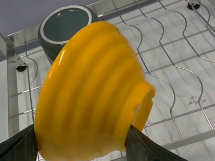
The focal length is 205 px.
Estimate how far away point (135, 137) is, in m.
0.12
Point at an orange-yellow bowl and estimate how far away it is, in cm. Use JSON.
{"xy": [90, 89], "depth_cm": 12.5}
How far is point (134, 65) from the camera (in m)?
0.15
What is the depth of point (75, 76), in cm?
12.1
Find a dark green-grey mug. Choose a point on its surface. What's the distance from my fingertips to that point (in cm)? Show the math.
Where the fingertips would meet: at (81, 129), depth ≈ 14.9 cm
Dark green-grey mug: at (64, 24), depth ≈ 27.4 cm
Forward = object depth - fingertip depth = 27.4 - 14.9 = 12.5 cm
Right of the fingertips ≈ -2.8 cm
Down from the fingertips ≈ -12.5 cm
Distance = sqrt(forward^2 + right^2 + down^2) = sqrt(12.5^2 + (-2.8)^2 + (-12.5)^2) = 17.9 cm
